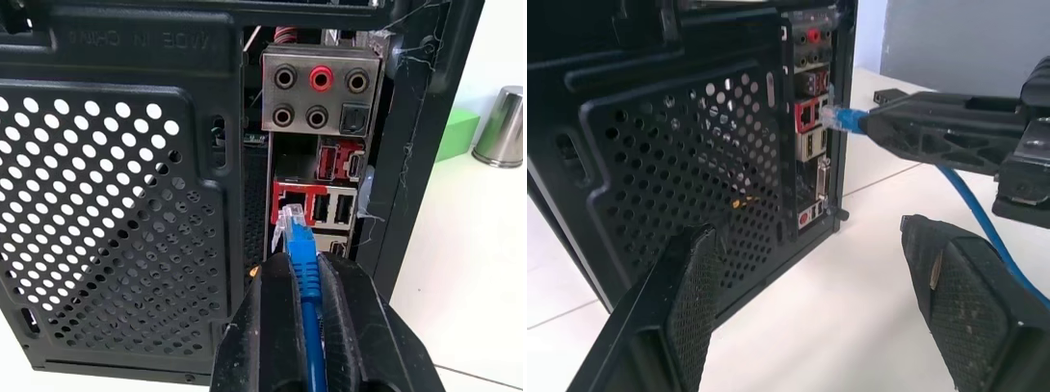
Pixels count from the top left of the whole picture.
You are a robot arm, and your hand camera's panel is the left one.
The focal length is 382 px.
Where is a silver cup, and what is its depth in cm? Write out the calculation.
Position in the image: (509, 126)
Endpoints: (494, 166), (520, 86)
Size in the image = √((520 - 494)² + (166 - 86)²) = 84 px
Actual size ≈ 9.3 cm
Depth = focal length · actual size / size in the image = 382 · 9.3 / 84 = 42.3 cm
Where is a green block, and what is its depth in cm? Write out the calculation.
Position in the image: (458, 131)
Endpoints: (451, 157), (466, 110)
Size in the image = √((466 - 451)² + (157 - 110)²) = 49 px
Actual size ≈ 5.8 cm
Depth = focal length · actual size / size in the image = 382 · 5.8 / 49 = 45.2 cm
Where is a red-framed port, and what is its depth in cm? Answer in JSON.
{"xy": [285, 196], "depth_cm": 14.3}
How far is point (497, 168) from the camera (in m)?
0.466
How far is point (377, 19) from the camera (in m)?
0.105
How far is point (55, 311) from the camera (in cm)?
18.6
